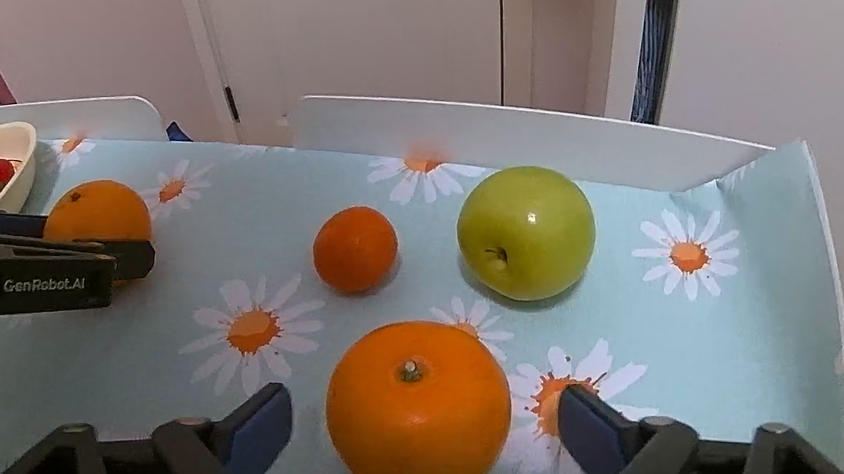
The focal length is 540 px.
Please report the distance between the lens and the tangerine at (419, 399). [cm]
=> 15.0
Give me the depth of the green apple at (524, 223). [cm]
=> 19.7
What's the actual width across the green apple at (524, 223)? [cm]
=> 5.5
